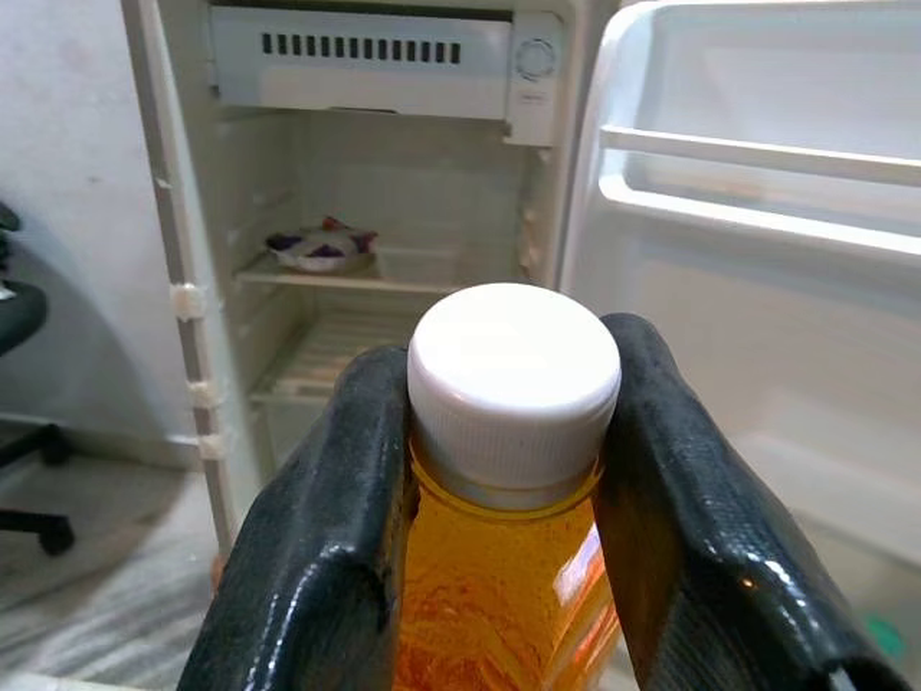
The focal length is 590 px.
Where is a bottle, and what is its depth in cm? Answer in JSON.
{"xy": [507, 605], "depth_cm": 9.2}
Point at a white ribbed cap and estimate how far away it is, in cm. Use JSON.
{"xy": [513, 366], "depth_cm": 7.4}
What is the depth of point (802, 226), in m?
0.382
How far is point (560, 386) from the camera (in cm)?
7.1
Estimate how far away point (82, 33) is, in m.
0.948
